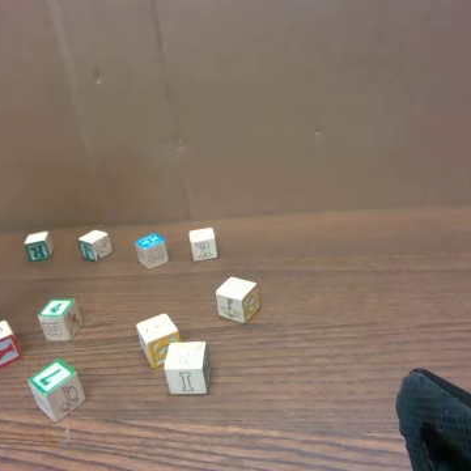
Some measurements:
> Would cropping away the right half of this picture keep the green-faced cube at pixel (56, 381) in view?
yes
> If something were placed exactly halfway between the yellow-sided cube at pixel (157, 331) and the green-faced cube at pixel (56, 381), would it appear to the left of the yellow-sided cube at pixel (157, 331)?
yes
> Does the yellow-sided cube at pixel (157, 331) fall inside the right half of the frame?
no
